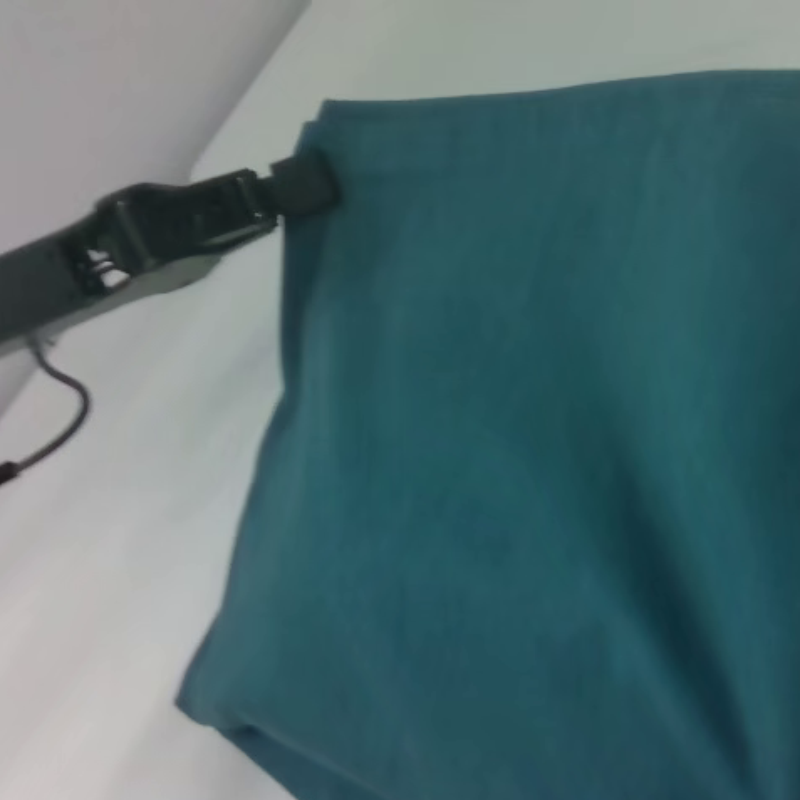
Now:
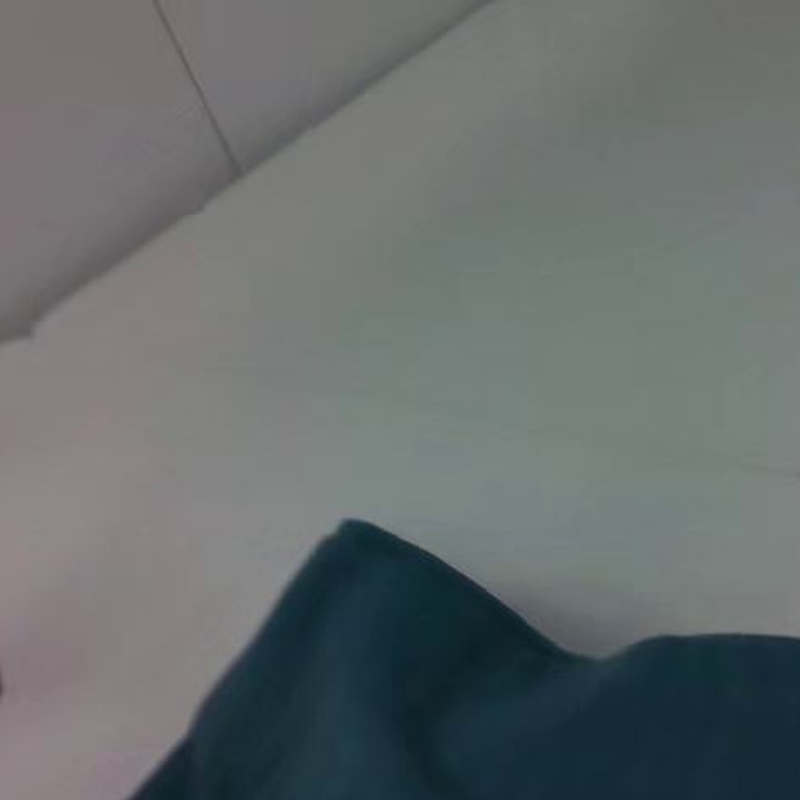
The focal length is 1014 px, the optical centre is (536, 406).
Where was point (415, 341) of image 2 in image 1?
[475, 64]
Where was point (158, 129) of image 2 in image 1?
out of view
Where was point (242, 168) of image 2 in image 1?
out of view
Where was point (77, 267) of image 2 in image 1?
[212, 120]
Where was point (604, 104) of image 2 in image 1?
out of view
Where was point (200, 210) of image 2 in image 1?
[293, 39]
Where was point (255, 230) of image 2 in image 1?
[338, 35]
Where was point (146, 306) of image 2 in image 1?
[270, 127]
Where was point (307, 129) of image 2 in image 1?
out of view
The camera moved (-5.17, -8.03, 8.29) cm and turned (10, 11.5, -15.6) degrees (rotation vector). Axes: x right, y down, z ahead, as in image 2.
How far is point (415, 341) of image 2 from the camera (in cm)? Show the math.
Match in image 1: (475, 64)
Lens distortion: small
Corrected for the turn = (475, 64) rotated by (-10, -11.5, 15.6) degrees = (345, 214)
Disparity in y = 214 - 341 = -127 px
Pixels from centre = 214 - 406 = -192 px
Depth = (focal length * move down - pixels from centre * move ahead) / disparity = (1014 * (-8.03) - (-192) * 8.29) / (-127) = (-8142.42 - (-1591.68)) / (-127) = -6550.74 / (-127) = 51.6 cm
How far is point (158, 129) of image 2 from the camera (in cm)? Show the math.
Match in image 1: out of view, so can't triangulate
Depth by eye ≈ 77.7 cm
